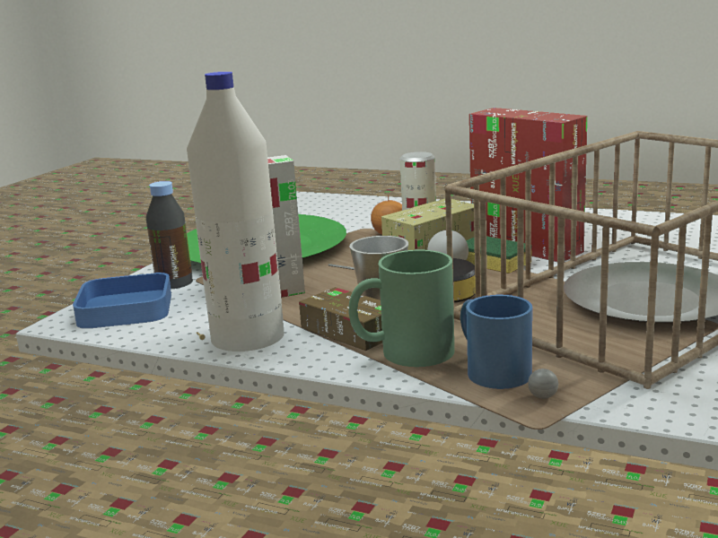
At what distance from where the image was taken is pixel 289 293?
1166mm

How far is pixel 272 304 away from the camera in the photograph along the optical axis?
101.3cm

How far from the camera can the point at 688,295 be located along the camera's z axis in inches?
42.34

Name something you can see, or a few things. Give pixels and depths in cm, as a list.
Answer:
- plate (635,290): 110.3 cm
- box (336,319): 100.9 cm

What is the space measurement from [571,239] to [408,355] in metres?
0.37

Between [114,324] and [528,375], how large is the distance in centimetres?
53.0

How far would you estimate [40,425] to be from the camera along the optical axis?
2.84 m

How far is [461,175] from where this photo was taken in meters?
5.75

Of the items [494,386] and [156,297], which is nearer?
[494,386]

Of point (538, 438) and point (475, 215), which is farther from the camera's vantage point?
point (475, 215)

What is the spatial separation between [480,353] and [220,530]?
1.56 metres

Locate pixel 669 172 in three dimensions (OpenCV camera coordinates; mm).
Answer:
(429, -133, 1210)

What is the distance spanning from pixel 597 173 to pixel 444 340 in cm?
39.7

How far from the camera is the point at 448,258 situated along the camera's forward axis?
3.113 feet

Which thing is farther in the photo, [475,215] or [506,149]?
[506,149]

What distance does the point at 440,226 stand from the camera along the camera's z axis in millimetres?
1253

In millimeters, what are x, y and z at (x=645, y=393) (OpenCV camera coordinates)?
(281, 122, 859)

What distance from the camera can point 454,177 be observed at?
18.756 feet
